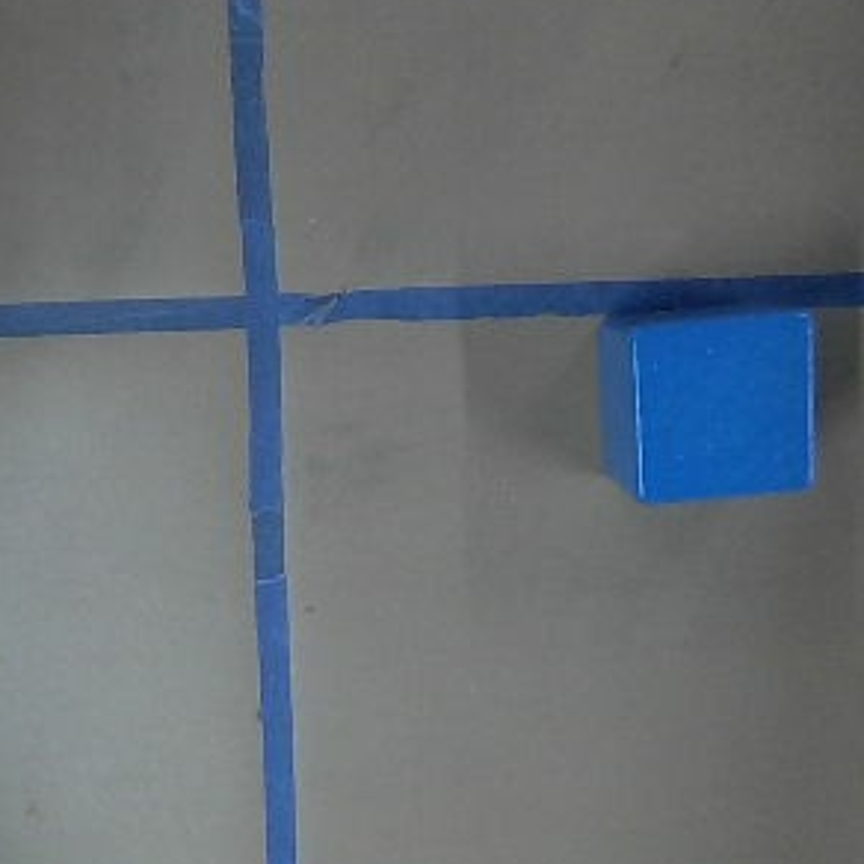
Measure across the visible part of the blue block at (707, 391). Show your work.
Physical span: about 5.0 cm
Opposite edges: (705, 314), (712, 497)
Span in pixels = sqrt((712 - 705)^2 + (497 - 314)^2) = 183 px
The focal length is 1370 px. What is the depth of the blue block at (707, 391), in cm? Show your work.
Distance = focal length * physical span / span in pixels = 1370 * 5.0 / 183 = 37.4 cm
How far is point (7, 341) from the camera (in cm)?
42.3
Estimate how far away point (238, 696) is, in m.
0.452
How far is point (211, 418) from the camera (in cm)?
42.9
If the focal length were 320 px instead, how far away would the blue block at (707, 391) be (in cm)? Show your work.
Distance = focal length * physical span / span in pixels = 320 * 5.0 / 183 = 8.7 cm
